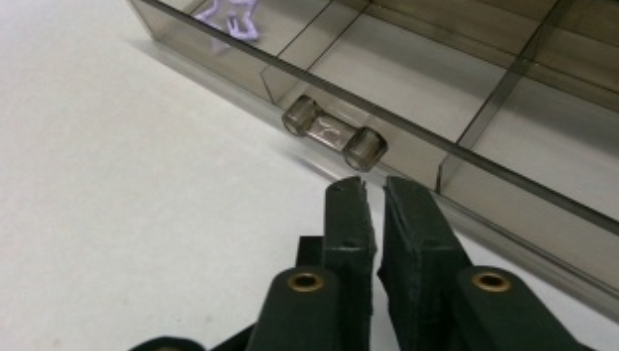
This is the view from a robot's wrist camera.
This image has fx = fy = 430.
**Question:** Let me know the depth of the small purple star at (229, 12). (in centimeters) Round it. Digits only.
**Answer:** 20

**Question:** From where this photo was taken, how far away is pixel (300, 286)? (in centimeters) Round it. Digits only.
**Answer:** 7

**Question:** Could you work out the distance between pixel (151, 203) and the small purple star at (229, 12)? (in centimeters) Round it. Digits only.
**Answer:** 10

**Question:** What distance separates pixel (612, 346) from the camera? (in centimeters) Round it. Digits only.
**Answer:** 10

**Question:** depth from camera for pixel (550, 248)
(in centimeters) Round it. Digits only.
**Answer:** 12

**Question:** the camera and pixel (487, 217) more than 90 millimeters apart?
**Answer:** yes

